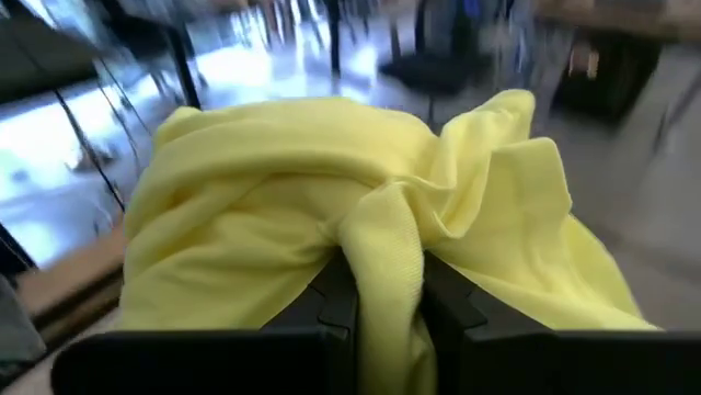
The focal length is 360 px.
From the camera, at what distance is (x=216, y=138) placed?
0.109 m

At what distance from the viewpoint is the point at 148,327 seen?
3.86 inches

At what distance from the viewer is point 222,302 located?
0.100 m

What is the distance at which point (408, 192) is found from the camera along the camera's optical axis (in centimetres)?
9.2

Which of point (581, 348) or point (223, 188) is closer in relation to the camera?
point (581, 348)

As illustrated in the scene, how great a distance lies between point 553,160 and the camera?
108mm

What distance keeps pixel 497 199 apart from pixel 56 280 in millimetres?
712

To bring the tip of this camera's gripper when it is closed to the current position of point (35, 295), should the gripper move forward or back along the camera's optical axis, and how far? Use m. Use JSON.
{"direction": "forward", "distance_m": 0.438}

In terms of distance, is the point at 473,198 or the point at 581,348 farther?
the point at 473,198

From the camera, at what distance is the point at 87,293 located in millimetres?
550

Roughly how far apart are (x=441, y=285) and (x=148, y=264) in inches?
3.34

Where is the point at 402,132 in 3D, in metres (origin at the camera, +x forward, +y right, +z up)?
(0.111, 0.016, 0.021)

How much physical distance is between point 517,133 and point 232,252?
0.097 m

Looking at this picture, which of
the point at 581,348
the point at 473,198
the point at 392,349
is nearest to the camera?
the point at 581,348

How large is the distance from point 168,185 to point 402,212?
0.230 feet

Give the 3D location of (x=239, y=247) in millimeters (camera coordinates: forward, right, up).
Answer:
(99, -31, -14)

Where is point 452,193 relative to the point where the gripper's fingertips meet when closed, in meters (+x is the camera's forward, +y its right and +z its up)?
(-0.010, 0.018, 0.020)

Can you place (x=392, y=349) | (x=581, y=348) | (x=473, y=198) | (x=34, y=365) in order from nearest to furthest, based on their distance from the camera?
(x=581, y=348) → (x=392, y=349) → (x=473, y=198) → (x=34, y=365)

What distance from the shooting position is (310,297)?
6.9cm

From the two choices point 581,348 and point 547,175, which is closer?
point 581,348

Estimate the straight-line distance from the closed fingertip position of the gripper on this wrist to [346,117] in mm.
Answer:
45

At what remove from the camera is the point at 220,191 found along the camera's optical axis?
0.343ft

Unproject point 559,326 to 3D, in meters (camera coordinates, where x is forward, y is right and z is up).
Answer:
(0.095, 0.056, -0.034)

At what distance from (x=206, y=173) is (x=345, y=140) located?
42mm

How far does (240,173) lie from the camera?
0.105 metres

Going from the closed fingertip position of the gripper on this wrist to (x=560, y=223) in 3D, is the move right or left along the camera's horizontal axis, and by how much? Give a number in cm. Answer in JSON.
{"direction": "right", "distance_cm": 5.3}
